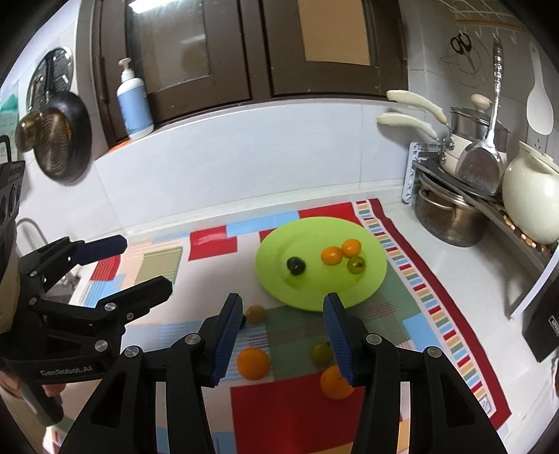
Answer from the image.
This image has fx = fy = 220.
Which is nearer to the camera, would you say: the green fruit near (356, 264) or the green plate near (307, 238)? The green fruit.
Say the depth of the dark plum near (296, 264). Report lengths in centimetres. Around 33.3cm.
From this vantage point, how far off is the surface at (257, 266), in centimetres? Around 35.1cm.
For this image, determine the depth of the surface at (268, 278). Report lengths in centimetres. Around 33.1cm.
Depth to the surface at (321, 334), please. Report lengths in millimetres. Around 265mm.
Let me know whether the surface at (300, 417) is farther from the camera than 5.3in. Yes.
